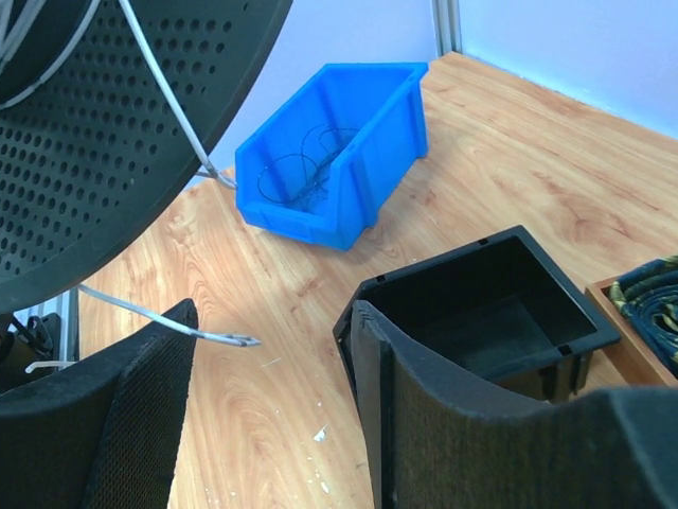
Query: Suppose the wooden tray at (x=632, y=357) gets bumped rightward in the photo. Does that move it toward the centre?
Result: No
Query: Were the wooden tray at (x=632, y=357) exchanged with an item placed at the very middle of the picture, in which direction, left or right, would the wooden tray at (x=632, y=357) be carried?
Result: Left
